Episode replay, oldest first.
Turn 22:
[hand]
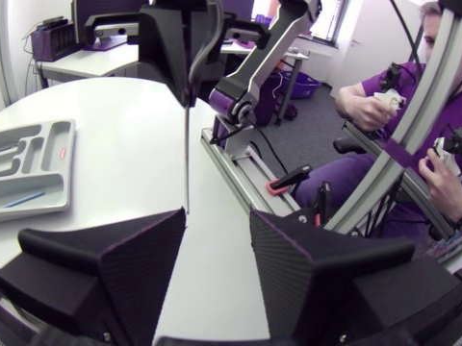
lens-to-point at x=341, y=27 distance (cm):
290
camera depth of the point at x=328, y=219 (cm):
34
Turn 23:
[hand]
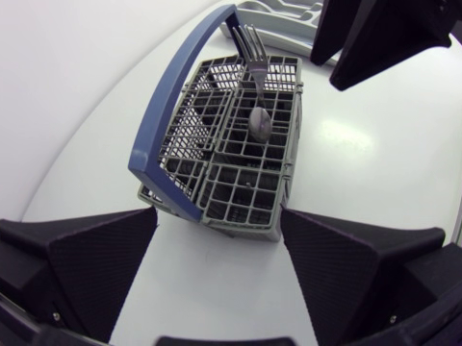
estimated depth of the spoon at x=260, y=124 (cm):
20
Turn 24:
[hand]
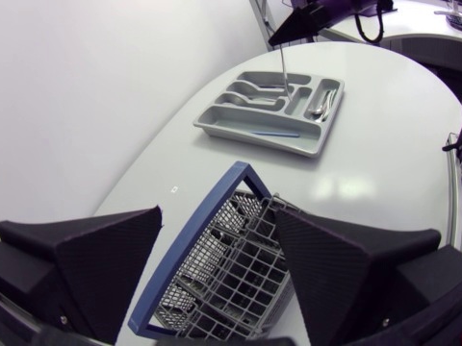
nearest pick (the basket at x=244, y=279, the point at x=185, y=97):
basket at x=244, y=279
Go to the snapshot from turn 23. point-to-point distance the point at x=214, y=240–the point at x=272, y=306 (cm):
12
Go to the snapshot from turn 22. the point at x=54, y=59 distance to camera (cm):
79
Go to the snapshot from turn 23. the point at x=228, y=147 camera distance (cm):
22
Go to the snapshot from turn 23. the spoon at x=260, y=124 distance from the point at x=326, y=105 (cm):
21
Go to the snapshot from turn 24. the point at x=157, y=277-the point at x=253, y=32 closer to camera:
point at x=157, y=277
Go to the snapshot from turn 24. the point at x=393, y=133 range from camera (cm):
39
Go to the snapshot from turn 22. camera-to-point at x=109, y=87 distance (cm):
65
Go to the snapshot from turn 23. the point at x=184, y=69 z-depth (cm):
14
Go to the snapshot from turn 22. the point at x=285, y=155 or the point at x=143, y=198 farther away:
point at x=285, y=155
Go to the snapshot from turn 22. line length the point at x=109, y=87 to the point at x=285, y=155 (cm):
142
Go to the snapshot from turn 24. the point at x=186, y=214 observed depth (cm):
49
